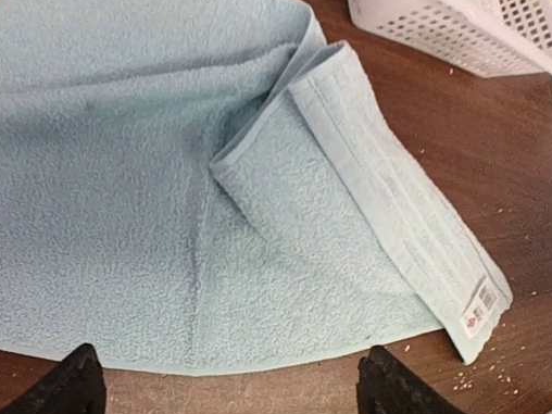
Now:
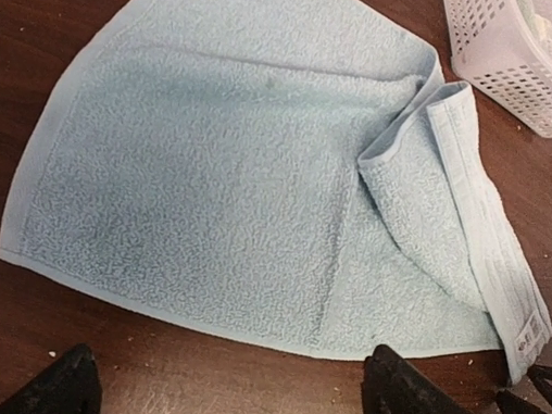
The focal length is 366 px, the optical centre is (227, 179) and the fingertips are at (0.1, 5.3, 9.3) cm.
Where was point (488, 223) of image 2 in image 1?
[402, 199]
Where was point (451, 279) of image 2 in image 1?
[352, 275]
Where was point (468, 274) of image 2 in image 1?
[381, 262]
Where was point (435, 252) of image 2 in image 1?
[323, 250]
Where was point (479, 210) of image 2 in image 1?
[383, 189]
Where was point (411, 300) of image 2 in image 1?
[309, 301]
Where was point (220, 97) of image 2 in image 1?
[50, 129]
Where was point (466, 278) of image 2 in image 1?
[376, 268]
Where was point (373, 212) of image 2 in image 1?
[240, 216]
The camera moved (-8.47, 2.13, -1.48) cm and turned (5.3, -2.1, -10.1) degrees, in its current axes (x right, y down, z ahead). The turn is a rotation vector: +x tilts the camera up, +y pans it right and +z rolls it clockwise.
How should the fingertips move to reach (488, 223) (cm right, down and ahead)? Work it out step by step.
Match in image 1: (402, 199)
Lens distortion: too large to triangulate
Depth by eye ≈ 23.7 cm
Right of the camera ≈ 20.6 cm
Down from the camera ≈ 3.5 cm
Offset = (right, down, depth) - fingertips = (20.6, 3.5, 23.7) - (0.1, 5.3, 9.3) = (20.5, -1.8, 14.4) cm
Between the fingers? no
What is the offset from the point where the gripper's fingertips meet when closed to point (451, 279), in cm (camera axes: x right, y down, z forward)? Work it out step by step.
Match in image 1: (352, 275)
Lens distortion: too large to triangulate
Depth by eye ≈ 22.4 cm
Right of the camera ≈ 16.2 cm
Down from the camera ≈ 7.3 cm
Offset = (right, down, depth) - fingertips = (16.2, 7.3, 22.4) - (0.1, 5.3, 9.3) = (16.1, 2.0, 13.1) cm
Between the fingers? no
